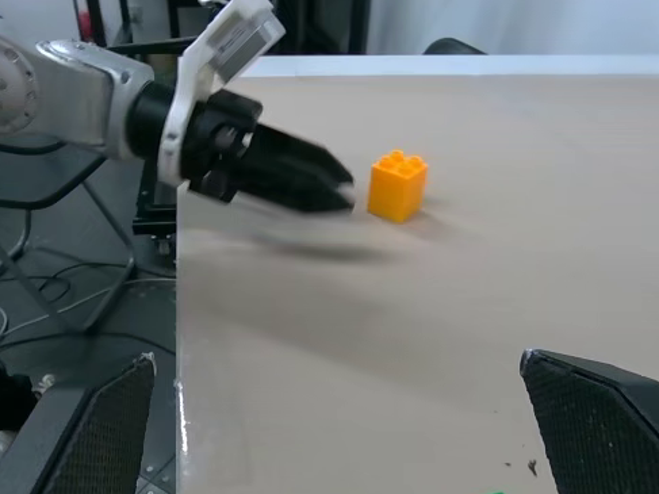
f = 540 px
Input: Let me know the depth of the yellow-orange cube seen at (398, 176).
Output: about 367 millimeters
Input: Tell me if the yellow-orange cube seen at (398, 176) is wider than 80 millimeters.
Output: no
